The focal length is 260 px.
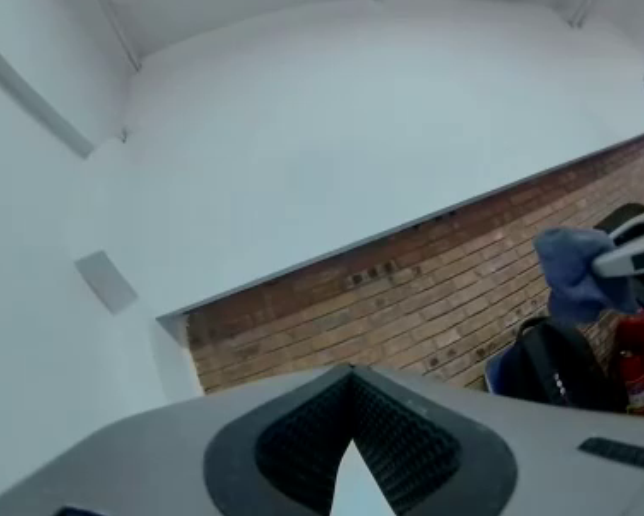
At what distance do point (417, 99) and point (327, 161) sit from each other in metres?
0.511

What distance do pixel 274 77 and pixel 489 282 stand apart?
131.4 cm

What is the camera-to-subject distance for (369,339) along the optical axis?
922 millimetres

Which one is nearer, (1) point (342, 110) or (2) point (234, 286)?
(2) point (234, 286)

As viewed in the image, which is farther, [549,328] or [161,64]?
[161,64]

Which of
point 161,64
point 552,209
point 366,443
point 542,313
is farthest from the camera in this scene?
point 161,64

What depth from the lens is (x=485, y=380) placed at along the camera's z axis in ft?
2.672

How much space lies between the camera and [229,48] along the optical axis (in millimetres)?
1131

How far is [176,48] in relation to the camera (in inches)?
47.06

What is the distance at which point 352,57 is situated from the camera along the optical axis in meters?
1.024

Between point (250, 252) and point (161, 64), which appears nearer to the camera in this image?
point (250, 252)

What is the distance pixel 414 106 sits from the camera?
3.099ft

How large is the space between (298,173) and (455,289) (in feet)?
2.475

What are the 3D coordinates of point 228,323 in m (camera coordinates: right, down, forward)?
(-0.360, 0.252, 0.955)

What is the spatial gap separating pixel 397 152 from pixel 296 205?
1.419ft

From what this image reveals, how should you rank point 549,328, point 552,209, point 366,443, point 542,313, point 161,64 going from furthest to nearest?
1. point 161,64
2. point 552,209
3. point 542,313
4. point 549,328
5. point 366,443

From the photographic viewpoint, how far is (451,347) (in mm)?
897

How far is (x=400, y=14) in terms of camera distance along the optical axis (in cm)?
109.5

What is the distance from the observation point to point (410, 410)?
0.073m

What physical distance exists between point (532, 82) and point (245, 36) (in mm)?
1626

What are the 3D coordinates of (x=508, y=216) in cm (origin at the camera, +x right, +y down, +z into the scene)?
(83.6, -18.3, 98.2)

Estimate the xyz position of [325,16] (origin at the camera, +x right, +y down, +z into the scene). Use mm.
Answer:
(-9, -1381, 1132)

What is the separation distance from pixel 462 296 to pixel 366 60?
3.780 ft
